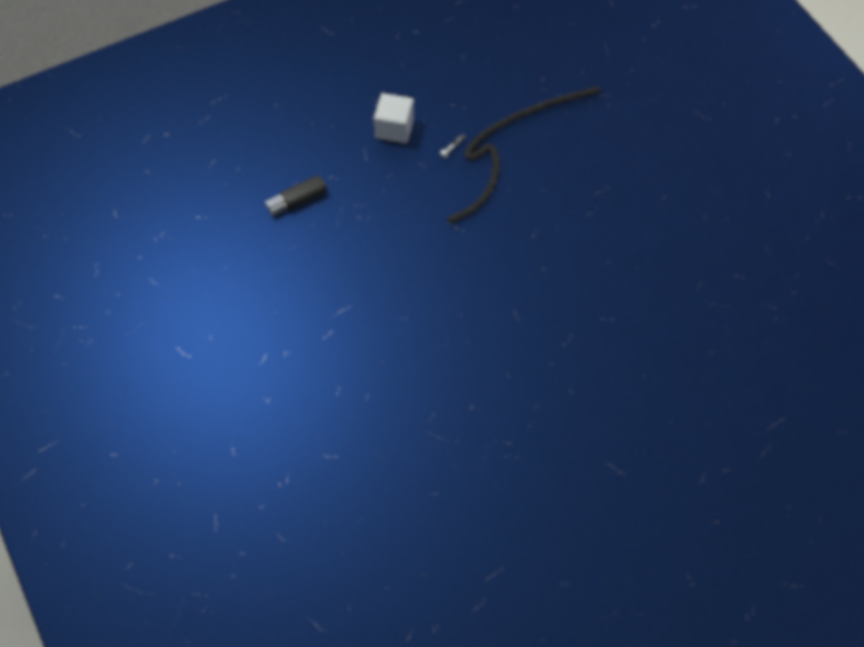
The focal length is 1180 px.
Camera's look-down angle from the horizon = 61 deg
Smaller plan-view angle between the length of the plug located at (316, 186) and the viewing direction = 61 deg
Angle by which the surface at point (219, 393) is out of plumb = 90 deg
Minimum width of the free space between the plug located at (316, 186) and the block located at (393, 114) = 66 mm
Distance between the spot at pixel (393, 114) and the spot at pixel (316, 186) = 93 mm
